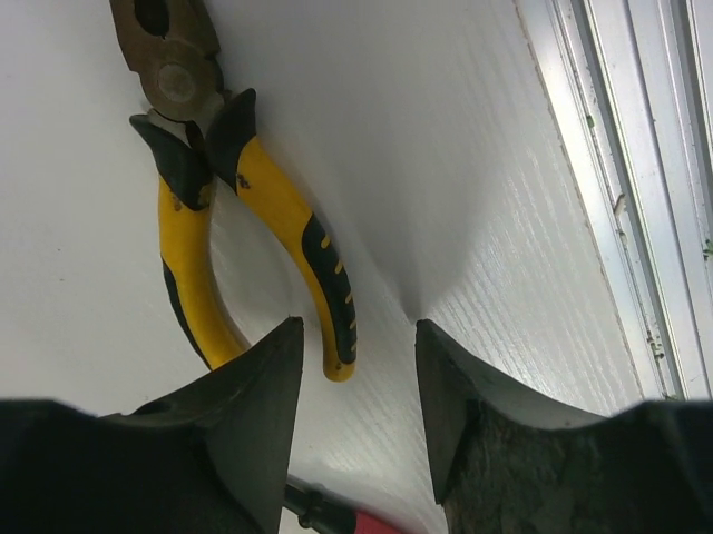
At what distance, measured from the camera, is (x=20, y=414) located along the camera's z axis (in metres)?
0.03

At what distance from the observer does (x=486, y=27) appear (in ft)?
0.36

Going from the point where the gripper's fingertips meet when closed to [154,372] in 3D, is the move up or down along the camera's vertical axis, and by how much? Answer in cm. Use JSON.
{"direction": "down", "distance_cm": 2.2}

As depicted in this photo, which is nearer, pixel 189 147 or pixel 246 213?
pixel 189 147

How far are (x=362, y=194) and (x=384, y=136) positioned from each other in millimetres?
18

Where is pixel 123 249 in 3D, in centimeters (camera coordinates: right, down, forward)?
(-8.0, -0.8, 14.5)

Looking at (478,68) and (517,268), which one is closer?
(478,68)

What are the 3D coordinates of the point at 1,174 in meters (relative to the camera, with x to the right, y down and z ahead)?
(-0.111, -0.030, 0.133)

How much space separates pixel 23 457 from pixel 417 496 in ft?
0.68

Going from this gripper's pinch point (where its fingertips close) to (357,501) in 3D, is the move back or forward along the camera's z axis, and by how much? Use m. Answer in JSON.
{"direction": "forward", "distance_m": 0.064}

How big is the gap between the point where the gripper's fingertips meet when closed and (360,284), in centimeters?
1.5

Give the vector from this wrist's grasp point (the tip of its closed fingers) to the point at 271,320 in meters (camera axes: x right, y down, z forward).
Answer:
(-0.031, -0.001, 0.008)

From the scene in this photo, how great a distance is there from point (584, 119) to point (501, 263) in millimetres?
48

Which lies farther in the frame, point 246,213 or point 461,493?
point 246,213

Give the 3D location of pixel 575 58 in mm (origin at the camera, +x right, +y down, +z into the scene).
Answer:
(57, -57, 114)

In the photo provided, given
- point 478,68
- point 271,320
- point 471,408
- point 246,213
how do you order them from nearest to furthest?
point 471,408 < point 478,68 < point 246,213 < point 271,320

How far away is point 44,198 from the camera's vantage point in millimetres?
137

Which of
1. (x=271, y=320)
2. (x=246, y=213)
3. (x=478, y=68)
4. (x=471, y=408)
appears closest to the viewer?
(x=471, y=408)

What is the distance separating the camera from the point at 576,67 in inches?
4.54

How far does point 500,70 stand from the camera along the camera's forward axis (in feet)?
0.37

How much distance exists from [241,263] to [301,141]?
46 mm

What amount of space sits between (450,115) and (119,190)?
10.2 cm

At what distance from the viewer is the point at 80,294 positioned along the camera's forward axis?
0.15 m

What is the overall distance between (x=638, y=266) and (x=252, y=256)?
0.13 metres

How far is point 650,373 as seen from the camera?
0.17 meters

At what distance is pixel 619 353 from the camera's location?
15.9cm

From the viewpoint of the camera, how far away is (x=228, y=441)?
69 mm
